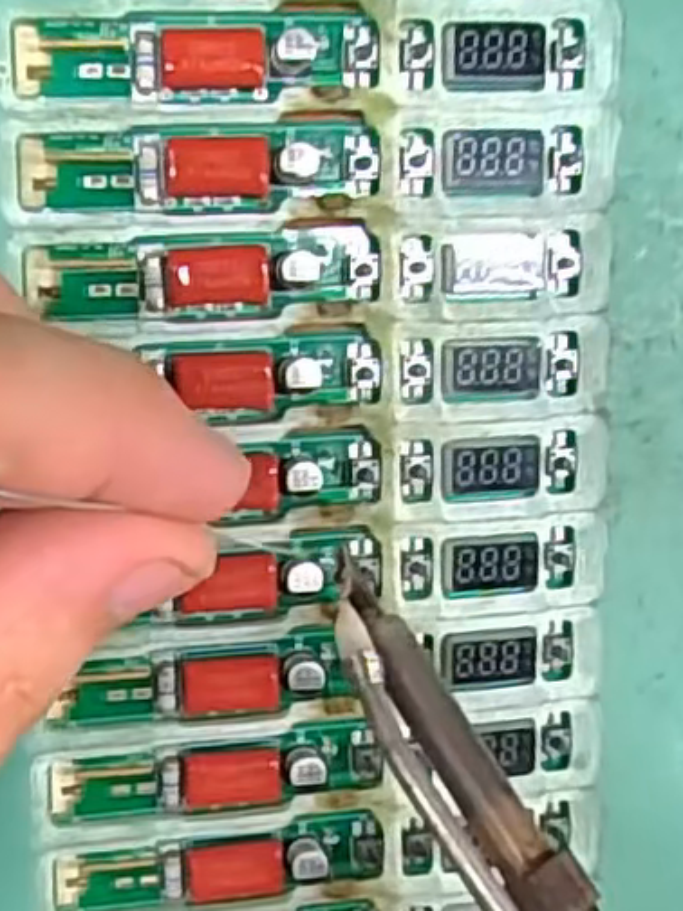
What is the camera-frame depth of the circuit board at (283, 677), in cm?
19.0
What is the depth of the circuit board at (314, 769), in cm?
19.1
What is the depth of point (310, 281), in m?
0.177
